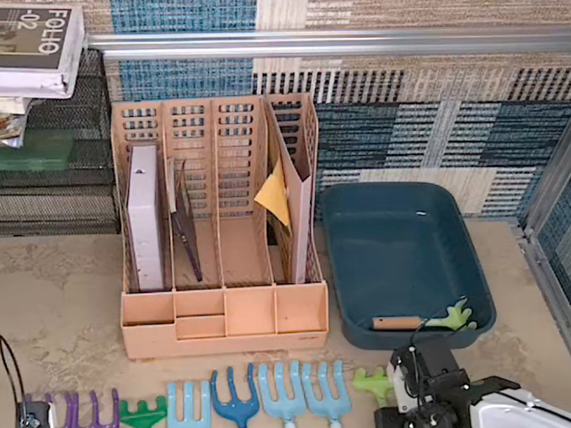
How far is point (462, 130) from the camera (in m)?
1.122
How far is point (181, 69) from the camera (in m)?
1.023
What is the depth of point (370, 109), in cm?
109.5
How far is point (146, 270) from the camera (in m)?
1.079
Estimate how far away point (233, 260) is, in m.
1.213
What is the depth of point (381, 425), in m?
0.851
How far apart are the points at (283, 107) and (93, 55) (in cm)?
33.0
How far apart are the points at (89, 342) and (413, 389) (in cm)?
53.7
